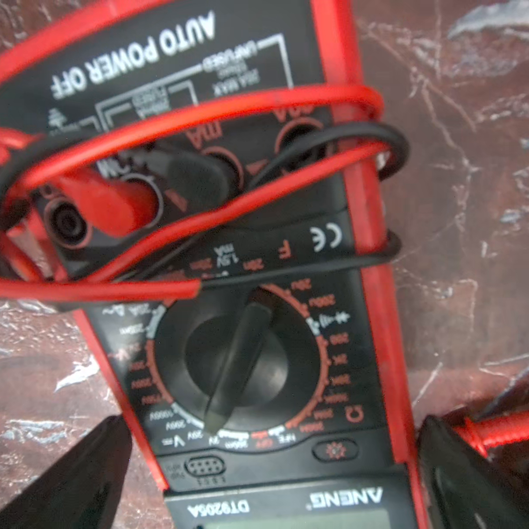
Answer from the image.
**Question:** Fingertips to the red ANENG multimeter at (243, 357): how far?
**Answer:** 1.3 in

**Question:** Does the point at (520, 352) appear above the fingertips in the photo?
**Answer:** yes

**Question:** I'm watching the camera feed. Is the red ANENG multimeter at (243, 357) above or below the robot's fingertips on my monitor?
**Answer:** above

